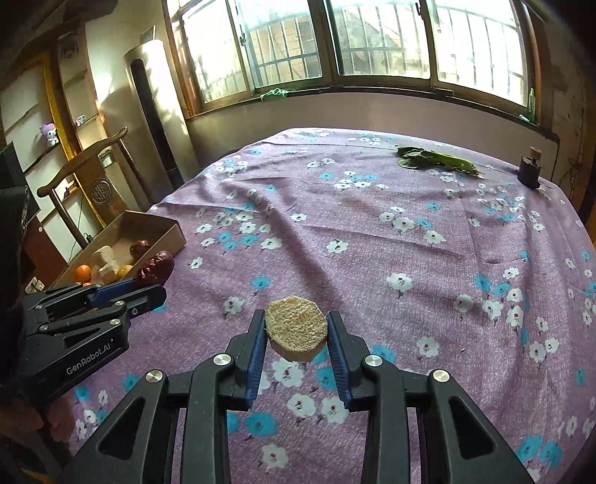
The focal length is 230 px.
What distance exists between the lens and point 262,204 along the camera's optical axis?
0.337 meters

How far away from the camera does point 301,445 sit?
0.119 metres

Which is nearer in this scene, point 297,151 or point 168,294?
point 168,294

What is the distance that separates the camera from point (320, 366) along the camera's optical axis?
16.3 centimetres

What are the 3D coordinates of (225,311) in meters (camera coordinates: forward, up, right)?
(0.217, -0.054, -0.069)

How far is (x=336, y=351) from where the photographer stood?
86mm

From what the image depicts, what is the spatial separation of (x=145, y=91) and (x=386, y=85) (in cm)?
173.8

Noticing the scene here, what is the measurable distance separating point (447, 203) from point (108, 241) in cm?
60.6

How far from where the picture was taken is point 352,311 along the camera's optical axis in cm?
19.1

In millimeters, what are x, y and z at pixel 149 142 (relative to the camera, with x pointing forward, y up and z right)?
(1465, 967, -1221)

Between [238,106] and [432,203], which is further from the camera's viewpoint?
[238,106]

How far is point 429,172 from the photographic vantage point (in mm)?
358

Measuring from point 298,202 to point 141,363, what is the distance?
295mm

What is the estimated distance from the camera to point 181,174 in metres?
1.725

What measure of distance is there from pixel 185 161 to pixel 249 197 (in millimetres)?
1771

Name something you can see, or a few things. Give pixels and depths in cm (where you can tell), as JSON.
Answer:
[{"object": "tall appliance", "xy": [156, 111], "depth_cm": 129.6}, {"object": "wooden chair", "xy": [93, 175]}]

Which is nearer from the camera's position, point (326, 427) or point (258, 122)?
point (326, 427)

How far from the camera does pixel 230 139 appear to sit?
5.392ft
